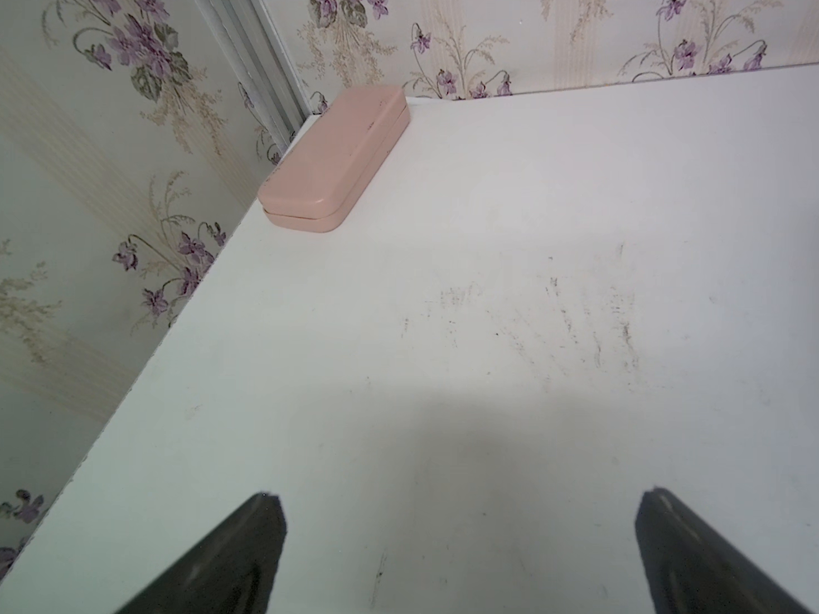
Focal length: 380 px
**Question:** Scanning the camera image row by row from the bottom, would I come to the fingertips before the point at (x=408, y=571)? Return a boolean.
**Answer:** false

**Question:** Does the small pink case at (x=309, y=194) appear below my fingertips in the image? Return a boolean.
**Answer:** false

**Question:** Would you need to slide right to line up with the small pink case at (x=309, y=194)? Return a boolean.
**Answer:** false

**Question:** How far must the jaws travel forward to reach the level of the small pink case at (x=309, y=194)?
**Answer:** about 22.0 cm

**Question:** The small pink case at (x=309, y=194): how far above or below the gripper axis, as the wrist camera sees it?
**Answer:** up: 2.4 cm

